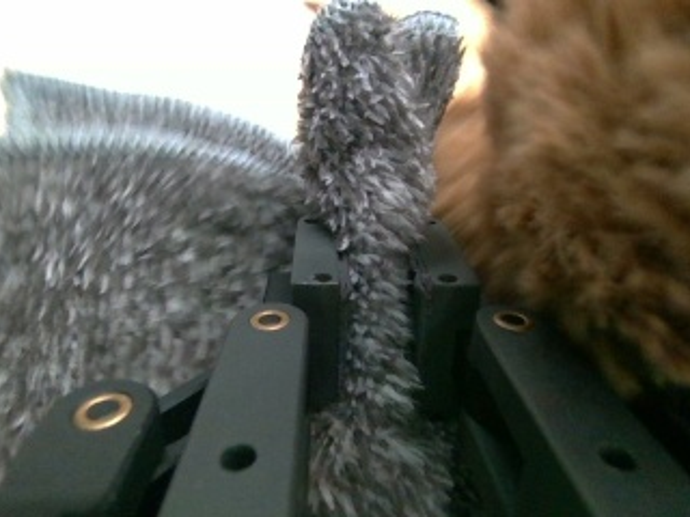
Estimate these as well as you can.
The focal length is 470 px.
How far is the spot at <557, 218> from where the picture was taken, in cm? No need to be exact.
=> 8 cm
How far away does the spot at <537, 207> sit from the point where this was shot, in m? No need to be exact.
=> 0.08 m
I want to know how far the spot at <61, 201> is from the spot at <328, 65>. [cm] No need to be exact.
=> 10 cm
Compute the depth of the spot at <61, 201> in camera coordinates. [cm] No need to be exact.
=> 14 cm
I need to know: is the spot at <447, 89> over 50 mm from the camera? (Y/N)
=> Y
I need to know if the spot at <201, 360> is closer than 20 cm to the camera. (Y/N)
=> Y
